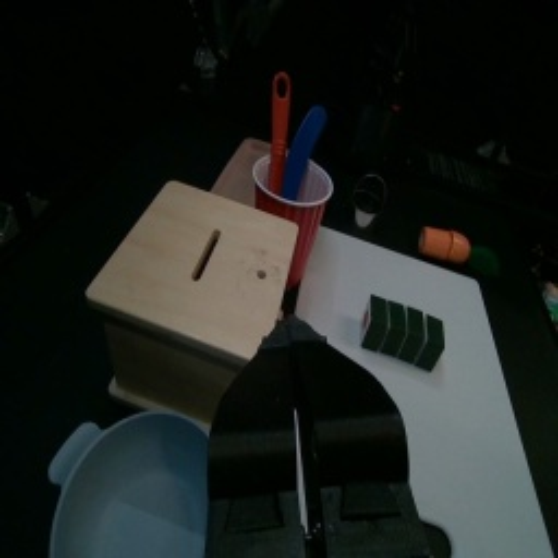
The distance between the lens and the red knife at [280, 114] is forty-two centimetres.
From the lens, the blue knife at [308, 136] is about forty-three centimetres away.
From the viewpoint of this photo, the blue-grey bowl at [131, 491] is twenty-seven centimetres away.
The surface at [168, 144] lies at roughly sixty-one centimetres from the camera.
